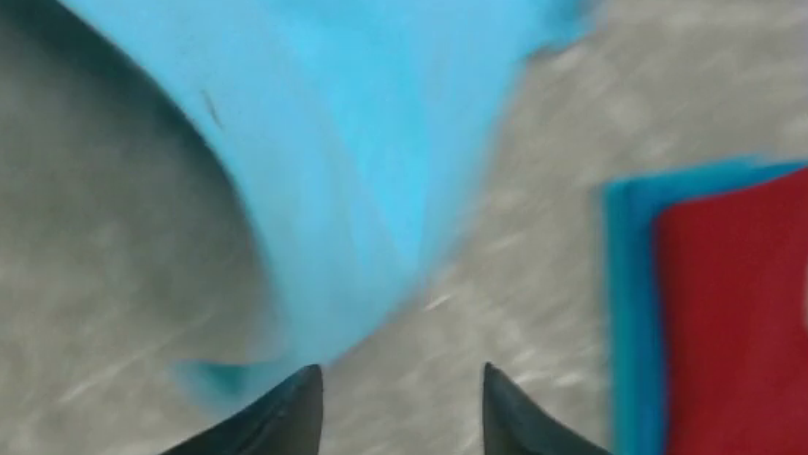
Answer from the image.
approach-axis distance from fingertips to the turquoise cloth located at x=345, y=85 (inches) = 8.5
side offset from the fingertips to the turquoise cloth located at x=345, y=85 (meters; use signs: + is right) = -0.038
